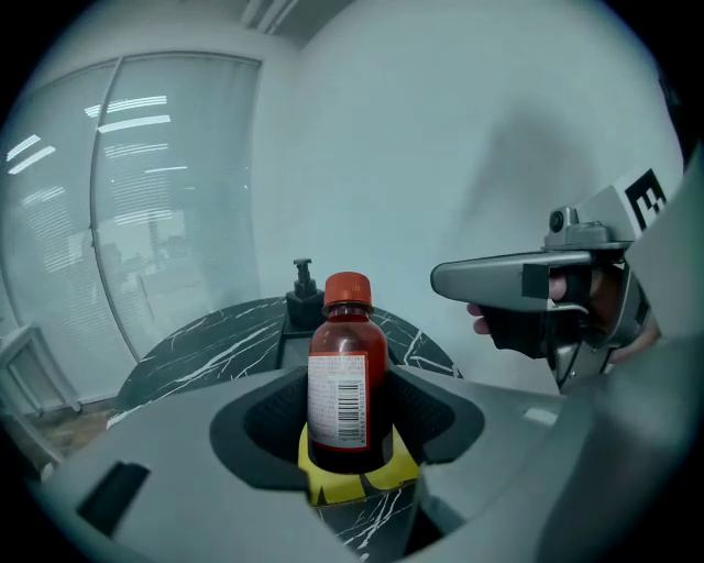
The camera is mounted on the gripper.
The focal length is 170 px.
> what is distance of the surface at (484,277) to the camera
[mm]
89 millimetres.
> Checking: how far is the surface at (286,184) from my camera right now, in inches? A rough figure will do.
37 inches.
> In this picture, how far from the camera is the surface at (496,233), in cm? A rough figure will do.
35 centimetres.
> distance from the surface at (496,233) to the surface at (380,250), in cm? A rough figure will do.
39 centimetres.
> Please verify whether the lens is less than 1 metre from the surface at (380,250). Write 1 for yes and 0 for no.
1
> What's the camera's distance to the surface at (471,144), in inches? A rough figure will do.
13 inches.
